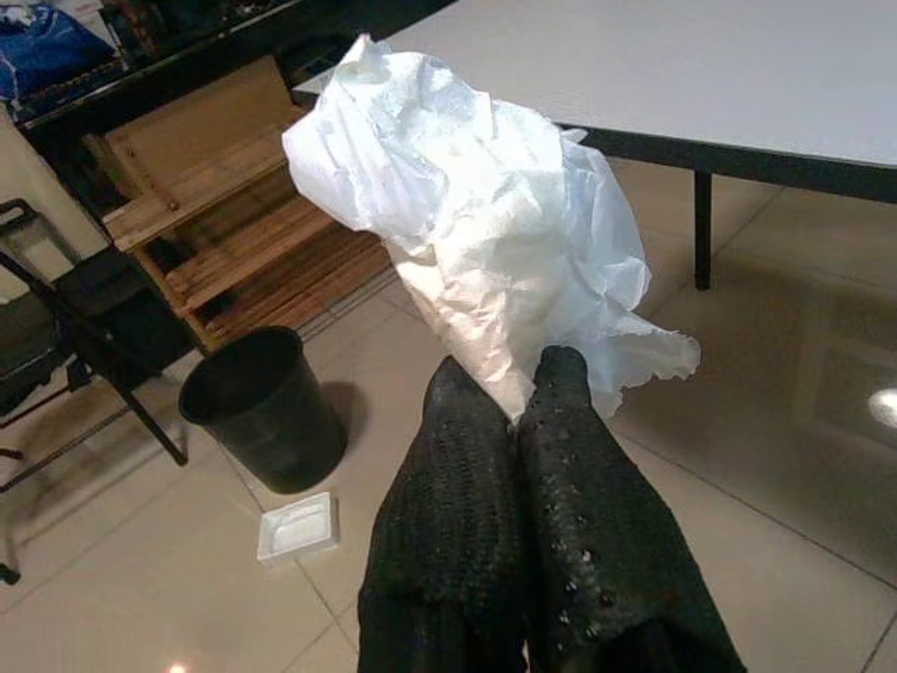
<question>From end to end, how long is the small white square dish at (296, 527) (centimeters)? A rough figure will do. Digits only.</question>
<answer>15</answer>
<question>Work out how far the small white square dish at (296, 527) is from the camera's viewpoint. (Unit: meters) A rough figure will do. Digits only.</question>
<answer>1.02</answer>
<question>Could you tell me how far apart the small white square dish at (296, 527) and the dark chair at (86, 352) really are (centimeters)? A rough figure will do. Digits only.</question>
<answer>57</answer>
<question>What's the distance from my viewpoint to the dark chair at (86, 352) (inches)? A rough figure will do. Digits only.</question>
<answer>45</answer>
